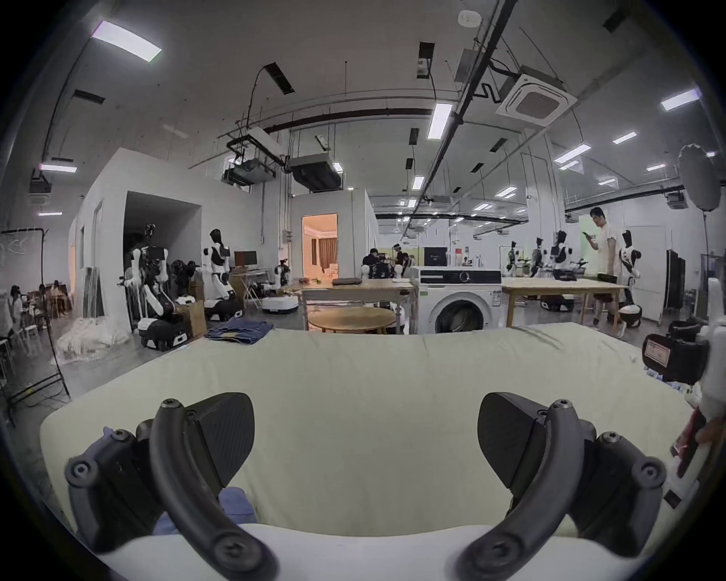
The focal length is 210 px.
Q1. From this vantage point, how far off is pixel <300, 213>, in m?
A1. roughly 6.158 metres

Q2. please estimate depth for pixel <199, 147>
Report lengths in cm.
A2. roughly 402.2 centimetres

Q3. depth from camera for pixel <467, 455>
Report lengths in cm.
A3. roughly 26.8 centimetres

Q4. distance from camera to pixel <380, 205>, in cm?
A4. roughly 825.6 centimetres

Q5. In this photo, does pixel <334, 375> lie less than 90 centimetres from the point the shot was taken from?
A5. yes

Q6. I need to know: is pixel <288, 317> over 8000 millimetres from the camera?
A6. no

